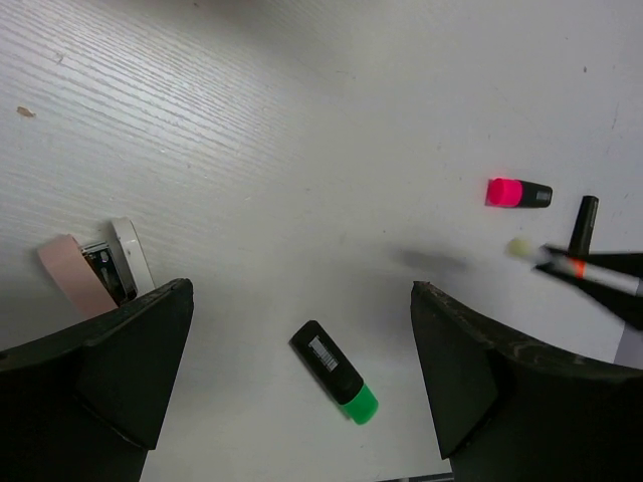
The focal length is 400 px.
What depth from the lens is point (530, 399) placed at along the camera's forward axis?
0.217 ft

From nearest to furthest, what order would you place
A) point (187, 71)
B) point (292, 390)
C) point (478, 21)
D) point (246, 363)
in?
point (187, 71), point (246, 363), point (292, 390), point (478, 21)

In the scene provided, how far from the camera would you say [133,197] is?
0.210 metres

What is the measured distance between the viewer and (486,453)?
0.083m

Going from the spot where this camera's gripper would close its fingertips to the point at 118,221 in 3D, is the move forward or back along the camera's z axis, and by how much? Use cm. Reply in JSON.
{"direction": "forward", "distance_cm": 4.4}

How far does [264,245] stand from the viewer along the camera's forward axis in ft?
0.847

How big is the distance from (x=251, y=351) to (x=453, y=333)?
188 mm

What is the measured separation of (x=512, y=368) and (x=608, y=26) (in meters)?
0.560

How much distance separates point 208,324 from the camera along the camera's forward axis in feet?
0.809

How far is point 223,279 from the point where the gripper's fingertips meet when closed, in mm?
110

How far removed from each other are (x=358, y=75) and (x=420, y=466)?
377 mm

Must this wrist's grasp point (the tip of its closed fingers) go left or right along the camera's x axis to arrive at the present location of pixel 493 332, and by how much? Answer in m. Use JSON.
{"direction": "right", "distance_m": 0.048}

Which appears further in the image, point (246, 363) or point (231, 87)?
point (246, 363)

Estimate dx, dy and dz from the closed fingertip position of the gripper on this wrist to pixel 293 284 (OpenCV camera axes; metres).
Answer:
(-0.009, 0.011, 0.127)

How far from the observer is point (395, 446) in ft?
1.223

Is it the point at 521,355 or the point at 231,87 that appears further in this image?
the point at 231,87

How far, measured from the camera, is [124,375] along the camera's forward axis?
0.098 metres

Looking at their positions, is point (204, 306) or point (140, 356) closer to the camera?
point (140, 356)

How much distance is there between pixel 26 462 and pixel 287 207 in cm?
20.7

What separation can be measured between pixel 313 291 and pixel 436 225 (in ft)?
0.441

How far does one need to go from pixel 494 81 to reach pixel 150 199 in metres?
0.317

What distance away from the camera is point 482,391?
0.085 metres

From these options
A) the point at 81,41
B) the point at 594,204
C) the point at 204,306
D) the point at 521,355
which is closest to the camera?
the point at 521,355

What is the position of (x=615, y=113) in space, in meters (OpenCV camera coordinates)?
(0.388, -0.169, 0.502)

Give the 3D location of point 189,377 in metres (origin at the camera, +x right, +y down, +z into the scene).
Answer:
(-0.078, 0.083, 0.245)

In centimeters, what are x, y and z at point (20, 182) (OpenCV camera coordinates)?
(-13.7, -2.9, 18.2)

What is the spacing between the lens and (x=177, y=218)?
0.224m
